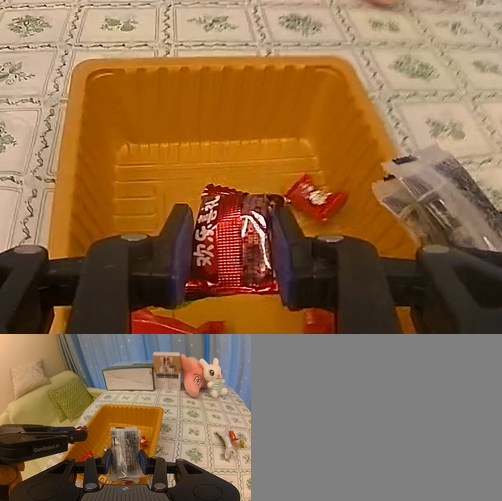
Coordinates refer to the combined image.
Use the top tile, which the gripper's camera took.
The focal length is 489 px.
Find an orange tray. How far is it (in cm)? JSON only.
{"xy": [209, 77], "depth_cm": 36.7}
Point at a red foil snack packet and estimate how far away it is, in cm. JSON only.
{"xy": [232, 247], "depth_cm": 14.1}
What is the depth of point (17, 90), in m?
0.417
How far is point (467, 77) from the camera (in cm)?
48.5
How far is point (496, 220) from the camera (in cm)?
17.1
